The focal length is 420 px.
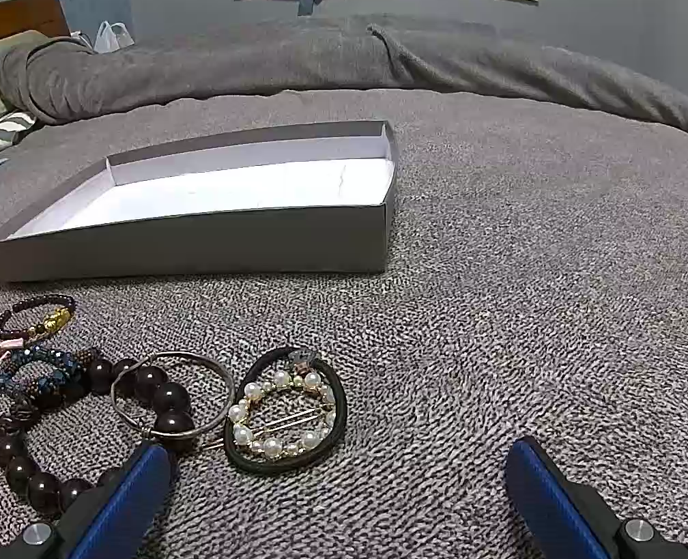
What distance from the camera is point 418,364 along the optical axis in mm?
153

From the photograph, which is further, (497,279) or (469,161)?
(469,161)

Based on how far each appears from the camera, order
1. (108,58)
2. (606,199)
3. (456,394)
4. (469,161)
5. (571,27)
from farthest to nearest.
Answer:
1. (571,27)
2. (108,58)
3. (469,161)
4. (606,199)
5. (456,394)

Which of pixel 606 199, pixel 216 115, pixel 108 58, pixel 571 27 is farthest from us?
pixel 571 27

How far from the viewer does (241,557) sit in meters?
0.094

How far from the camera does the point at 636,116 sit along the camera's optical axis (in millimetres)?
614

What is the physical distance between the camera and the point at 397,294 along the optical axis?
194 millimetres

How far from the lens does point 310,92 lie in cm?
70.4

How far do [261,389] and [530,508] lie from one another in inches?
3.91

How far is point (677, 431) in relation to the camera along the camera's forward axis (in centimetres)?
10.9

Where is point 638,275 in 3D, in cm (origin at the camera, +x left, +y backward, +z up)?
(-16.8, -19.7, 0.7)

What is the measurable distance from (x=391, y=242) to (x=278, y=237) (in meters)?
0.067

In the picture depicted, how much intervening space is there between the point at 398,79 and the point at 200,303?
645 millimetres

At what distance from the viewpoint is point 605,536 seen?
5.8 cm

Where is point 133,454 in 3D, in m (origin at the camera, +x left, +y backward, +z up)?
(0.056, -0.094, -0.045)

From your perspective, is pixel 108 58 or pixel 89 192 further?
pixel 108 58

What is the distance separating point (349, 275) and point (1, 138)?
111.5 centimetres

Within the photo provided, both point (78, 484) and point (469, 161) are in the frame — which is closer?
point (78, 484)

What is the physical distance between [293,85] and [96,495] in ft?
2.551

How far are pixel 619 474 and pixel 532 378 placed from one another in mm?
48

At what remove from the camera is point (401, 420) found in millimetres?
130

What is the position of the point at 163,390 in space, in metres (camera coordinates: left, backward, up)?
(0.065, -0.137, -0.039)

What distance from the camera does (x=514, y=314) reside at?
173 millimetres
